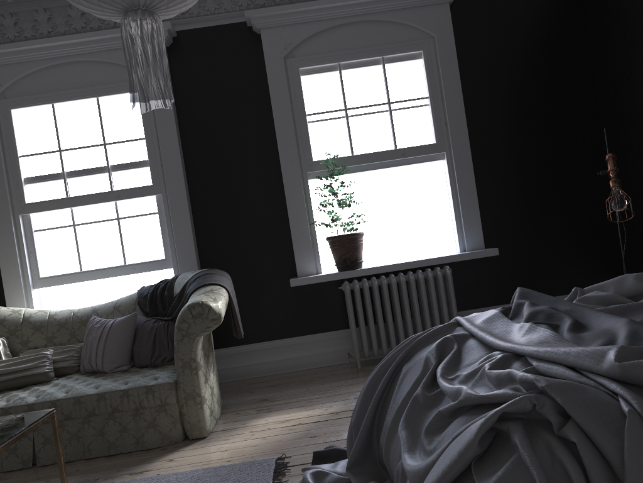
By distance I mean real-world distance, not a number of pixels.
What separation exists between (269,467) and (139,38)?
229 centimetres

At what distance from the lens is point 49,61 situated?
5.27 metres

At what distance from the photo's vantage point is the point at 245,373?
5.46 m

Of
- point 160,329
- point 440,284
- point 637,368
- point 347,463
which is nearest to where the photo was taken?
point 637,368

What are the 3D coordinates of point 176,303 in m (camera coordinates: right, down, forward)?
(-1.16, 0.41, 4.48)

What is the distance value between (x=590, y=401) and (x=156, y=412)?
305cm

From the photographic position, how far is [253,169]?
5.48 metres

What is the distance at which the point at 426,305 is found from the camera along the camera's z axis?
16.9ft

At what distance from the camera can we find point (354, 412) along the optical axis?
2941 millimetres

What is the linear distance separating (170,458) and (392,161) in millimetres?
3353

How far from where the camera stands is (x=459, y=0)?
552 cm

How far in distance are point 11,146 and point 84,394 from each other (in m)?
2.79

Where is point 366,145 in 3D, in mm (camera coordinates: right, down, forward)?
(437, -1041, 5423)

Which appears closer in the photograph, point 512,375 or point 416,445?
point 512,375

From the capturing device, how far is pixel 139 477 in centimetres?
330

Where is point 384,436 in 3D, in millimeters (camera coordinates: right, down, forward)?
(292, 850, 2575)

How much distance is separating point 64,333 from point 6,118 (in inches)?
86.0

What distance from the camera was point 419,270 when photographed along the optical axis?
524 cm

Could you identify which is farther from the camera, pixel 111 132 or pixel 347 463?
pixel 111 132

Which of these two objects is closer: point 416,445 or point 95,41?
point 416,445

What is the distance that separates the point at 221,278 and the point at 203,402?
94 cm

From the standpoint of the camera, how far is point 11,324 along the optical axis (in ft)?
15.6

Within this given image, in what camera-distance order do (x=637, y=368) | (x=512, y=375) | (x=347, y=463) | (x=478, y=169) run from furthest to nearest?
(x=478, y=169) > (x=347, y=463) > (x=512, y=375) > (x=637, y=368)
